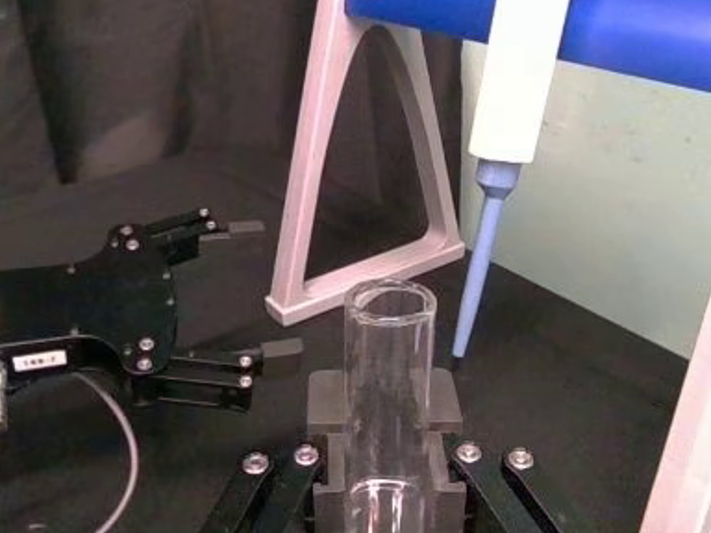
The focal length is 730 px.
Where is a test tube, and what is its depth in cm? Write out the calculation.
Location: (382, 350)
Edge pixels: (349, 410), (428, 410)
Apparent size = 428 - 349 = 79 px
Actual size ≈ 1.6 cm
Distance from the camera = focal length × actual size / apparent size = 730 × 1.6 / 79 = 14.8 cm
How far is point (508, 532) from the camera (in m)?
0.124
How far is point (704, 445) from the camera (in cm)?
26.5
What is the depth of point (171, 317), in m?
0.321
